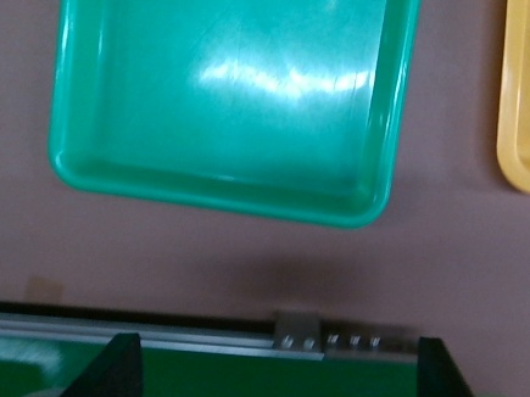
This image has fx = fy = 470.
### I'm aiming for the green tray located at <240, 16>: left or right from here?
left

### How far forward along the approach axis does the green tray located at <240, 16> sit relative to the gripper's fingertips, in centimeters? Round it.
21 centimeters

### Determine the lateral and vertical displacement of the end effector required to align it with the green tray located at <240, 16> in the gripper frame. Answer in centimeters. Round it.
left 4 centimeters, up 16 centimeters

